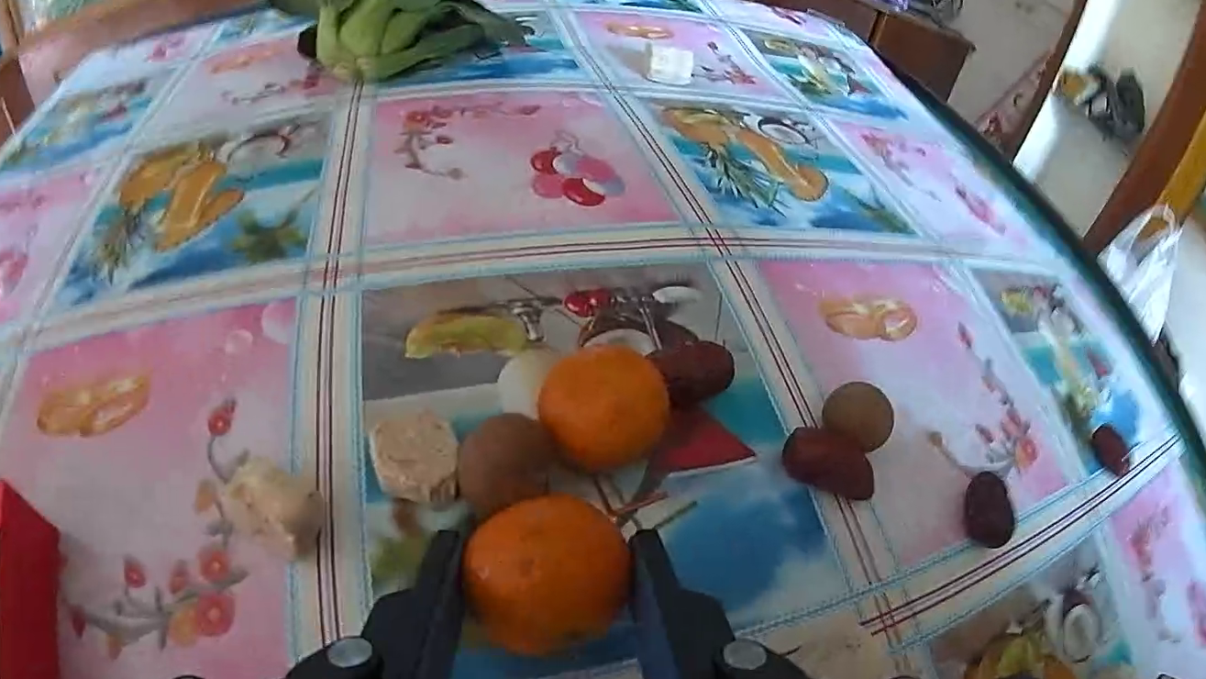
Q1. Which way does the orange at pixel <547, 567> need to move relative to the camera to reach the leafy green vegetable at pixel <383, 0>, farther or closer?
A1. farther

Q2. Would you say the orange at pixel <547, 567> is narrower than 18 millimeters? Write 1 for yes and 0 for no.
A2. 0

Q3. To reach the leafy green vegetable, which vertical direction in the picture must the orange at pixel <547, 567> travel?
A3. up

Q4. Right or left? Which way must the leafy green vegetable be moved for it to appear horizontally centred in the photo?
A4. right

